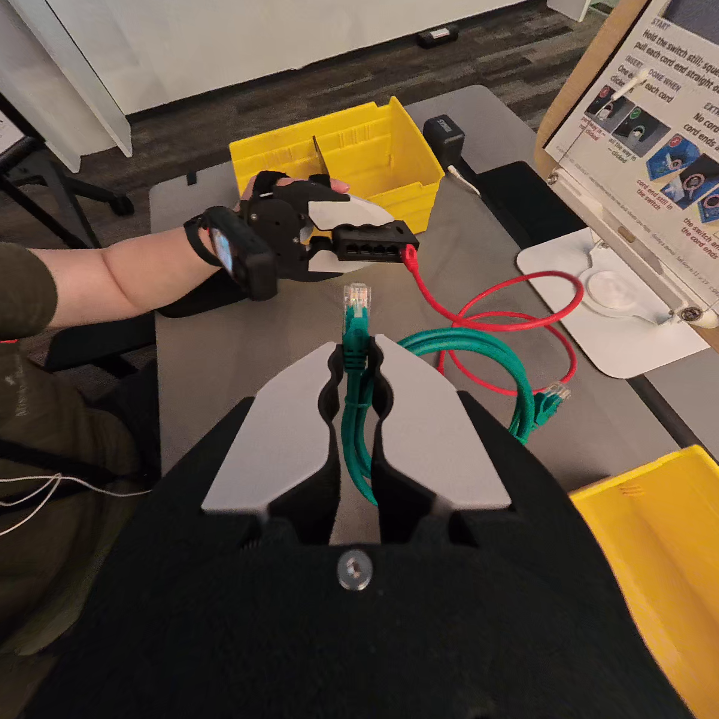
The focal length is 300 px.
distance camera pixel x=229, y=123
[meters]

2.075m

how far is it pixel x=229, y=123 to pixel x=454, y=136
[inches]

89.1in

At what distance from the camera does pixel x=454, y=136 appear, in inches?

20.0in

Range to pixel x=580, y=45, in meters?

2.098m

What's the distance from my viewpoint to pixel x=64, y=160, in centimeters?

191.9cm

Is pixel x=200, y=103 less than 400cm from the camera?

yep

